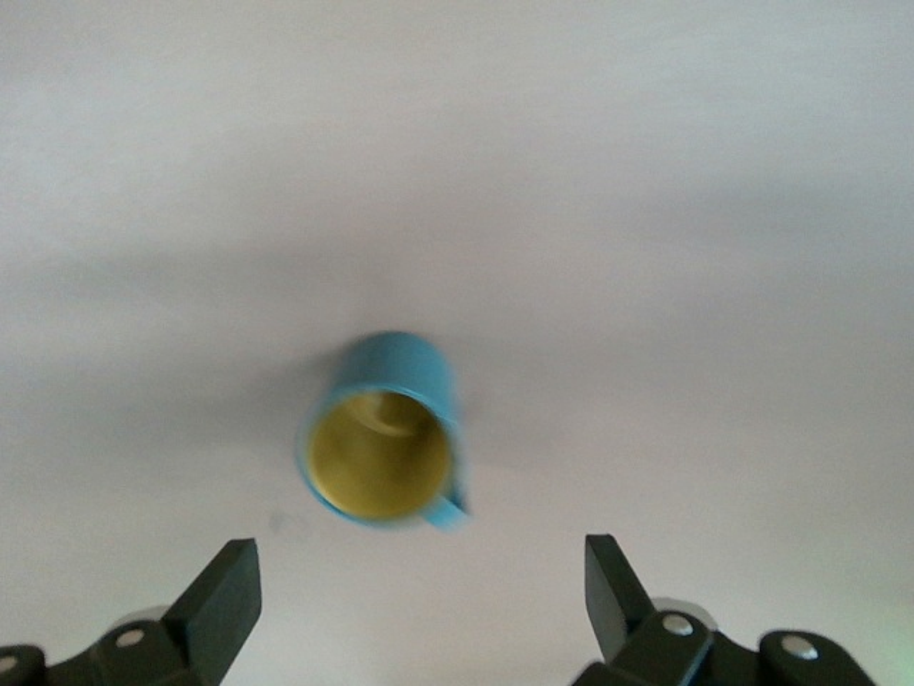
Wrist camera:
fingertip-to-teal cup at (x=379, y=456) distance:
8 inches.
